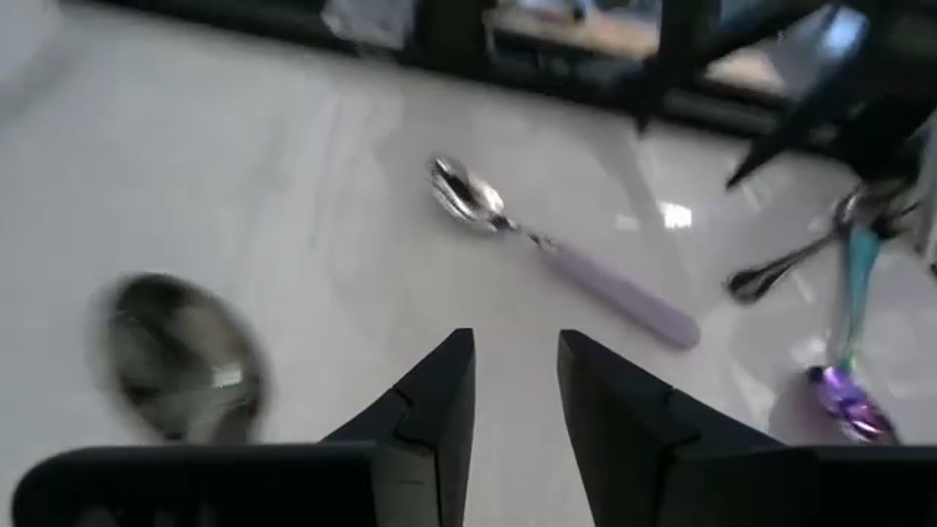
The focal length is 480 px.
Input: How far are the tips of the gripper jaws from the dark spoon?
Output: 4.6 inches
